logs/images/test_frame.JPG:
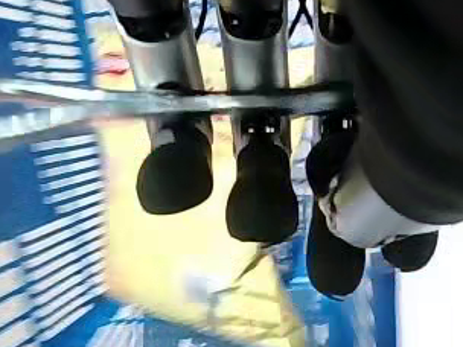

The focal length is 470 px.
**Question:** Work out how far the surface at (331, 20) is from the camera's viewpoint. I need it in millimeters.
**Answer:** 118 millimetres

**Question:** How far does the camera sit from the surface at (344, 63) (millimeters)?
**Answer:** 124 millimetres

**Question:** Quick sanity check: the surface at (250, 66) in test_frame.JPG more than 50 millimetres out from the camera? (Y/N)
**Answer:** Y

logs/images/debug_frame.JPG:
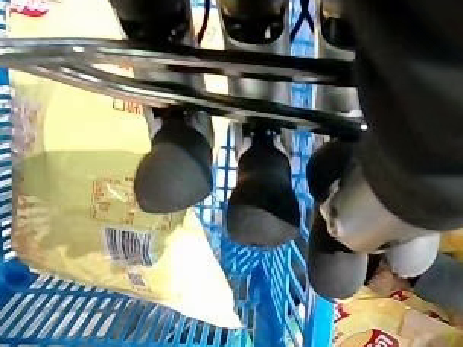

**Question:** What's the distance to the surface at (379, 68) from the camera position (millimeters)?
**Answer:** 65 millimetres

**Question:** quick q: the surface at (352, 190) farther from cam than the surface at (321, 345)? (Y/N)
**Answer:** N

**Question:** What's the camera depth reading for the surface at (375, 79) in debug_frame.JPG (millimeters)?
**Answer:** 69 millimetres

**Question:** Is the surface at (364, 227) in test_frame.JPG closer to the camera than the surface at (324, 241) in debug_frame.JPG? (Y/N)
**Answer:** Y

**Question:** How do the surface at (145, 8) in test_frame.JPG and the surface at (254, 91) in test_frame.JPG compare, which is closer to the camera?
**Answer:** the surface at (145, 8) in test_frame.JPG

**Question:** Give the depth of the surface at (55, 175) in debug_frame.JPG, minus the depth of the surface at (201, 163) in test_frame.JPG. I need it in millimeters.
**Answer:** 138 millimetres

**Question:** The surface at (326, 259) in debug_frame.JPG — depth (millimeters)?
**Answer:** 125 millimetres

